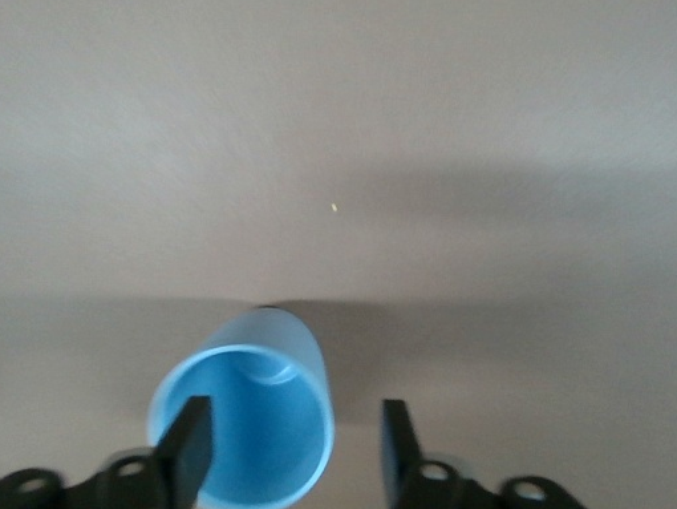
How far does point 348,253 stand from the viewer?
304 millimetres

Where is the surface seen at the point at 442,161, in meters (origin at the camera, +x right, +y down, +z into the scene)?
(0.060, -0.053, 0.296)

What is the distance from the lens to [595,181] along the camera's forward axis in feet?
0.982

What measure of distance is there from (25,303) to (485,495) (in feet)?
0.962

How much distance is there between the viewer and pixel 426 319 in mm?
312

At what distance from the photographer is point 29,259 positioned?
0.302 m

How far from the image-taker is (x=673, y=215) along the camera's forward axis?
0.996 ft

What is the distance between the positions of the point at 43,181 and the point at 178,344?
0.407 feet

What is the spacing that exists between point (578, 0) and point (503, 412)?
243mm

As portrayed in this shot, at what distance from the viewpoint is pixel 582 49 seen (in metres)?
0.287

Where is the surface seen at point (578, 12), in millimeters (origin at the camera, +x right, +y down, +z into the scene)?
(132, -134, 283)

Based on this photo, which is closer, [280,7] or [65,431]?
[280,7]

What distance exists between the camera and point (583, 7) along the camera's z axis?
0.928ft

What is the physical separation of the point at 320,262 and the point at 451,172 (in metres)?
0.092

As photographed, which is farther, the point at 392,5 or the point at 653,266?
the point at 653,266

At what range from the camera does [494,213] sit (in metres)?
0.301

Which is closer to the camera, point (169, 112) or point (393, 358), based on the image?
point (169, 112)

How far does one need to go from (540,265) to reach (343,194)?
0.409 ft

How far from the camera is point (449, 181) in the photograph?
298mm

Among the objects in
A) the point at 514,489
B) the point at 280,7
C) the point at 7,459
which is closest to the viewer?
the point at 514,489

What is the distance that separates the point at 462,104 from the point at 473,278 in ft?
0.331

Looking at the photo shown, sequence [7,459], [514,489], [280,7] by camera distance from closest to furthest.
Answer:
[514,489], [280,7], [7,459]

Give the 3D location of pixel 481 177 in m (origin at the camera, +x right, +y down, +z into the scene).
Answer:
(0.082, -0.044, 0.298)
